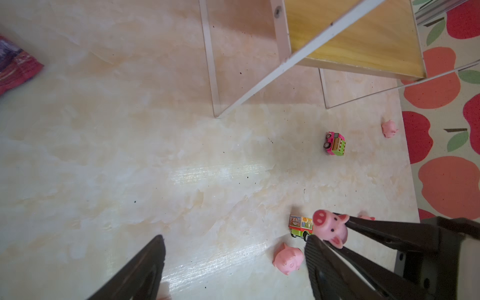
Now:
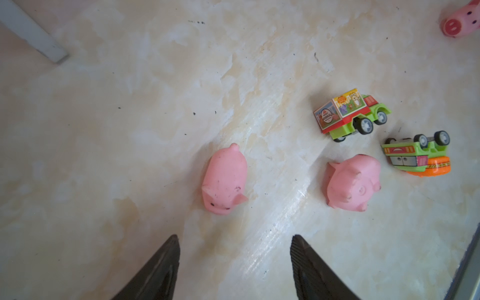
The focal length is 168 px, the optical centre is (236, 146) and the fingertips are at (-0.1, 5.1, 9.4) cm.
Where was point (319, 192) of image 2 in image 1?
[272, 253]
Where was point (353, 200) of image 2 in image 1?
[286, 266]
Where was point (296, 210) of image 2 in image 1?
[259, 254]
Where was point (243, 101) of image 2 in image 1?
[268, 187]
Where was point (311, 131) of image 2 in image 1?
[285, 222]
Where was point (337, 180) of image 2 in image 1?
[284, 253]
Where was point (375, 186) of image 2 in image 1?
[297, 266]
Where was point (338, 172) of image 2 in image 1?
[285, 250]
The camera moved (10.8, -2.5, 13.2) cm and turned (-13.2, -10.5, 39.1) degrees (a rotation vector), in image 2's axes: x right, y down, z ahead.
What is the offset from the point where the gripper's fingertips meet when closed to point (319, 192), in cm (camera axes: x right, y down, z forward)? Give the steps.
Match in image 1: (272, 253)
Lens distortion: small, but non-square pixels can throw off triangulation
Depth ≈ 15.6 cm
Right of the camera ≈ 7.7 cm
Down from the camera ≈ 4.0 cm
From the fingertips = (right, down, depth) - fingertips = (7.7, 4.0, 15.6) - (-0.1, 5.1, 9.4) = (7.8, -1.1, 6.2) cm
Would the fingertips close on that exact spot? no
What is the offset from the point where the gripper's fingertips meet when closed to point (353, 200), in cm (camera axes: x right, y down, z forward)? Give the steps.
Match in image 1: (286, 266)
Lens distortion: small, but non-square pixels can throw off triangulation
Depth ≈ 13.4 cm
Right of the camera ≈ 9.4 cm
Down from the camera ≈ 4.1 cm
From the fingertips = (right, down, depth) - fingertips = (9.4, 4.1, 13.4) - (-0.1, 5.1, 9.4) = (9.5, -1.0, 4.0) cm
Would the fingertips close on that exact spot? no
